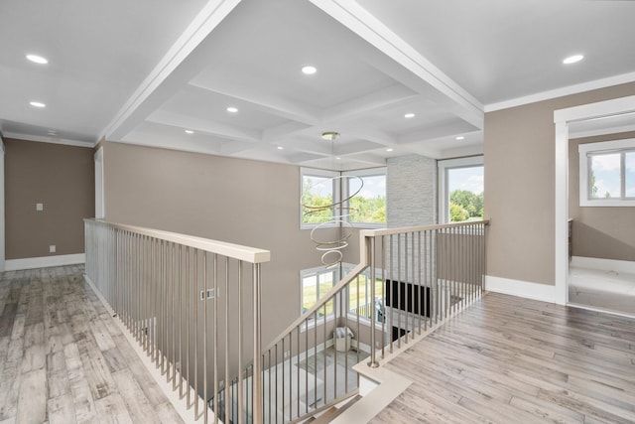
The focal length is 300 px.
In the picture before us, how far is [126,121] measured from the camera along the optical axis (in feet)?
12.1

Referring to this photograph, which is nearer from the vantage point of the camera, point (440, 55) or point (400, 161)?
point (440, 55)

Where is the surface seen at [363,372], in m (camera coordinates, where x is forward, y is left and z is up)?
(2.03, -0.31, -1.09)

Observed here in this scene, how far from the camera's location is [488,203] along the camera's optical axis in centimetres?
387

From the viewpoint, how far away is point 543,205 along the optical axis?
3459 mm

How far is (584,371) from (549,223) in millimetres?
1892

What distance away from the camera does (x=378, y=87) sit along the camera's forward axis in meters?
3.26

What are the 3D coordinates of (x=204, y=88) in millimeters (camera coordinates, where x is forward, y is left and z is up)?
(3051, 1147, 1253)

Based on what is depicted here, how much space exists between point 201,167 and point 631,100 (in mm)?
6111

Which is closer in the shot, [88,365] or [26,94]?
[88,365]

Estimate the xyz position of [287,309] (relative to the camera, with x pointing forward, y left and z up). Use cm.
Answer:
(715, 72, -232)

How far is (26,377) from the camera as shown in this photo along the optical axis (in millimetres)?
1943

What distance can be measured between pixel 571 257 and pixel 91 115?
313 inches

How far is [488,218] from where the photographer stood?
3834 mm

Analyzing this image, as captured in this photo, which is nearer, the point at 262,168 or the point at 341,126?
the point at 341,126

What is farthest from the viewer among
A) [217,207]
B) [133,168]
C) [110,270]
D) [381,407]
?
[217,207]

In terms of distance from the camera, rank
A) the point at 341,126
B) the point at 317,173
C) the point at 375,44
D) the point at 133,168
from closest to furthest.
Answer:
the point at 375,44 → the point at 341,126 → the point at 133,168 → the point at 317,173

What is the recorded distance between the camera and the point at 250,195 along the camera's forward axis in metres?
6.68

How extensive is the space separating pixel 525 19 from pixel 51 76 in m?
4.07

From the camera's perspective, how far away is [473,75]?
295 cm

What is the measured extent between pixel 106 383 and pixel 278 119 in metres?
3.72

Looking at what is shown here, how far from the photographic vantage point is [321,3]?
1.65m

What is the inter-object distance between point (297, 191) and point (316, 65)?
16.4 ft
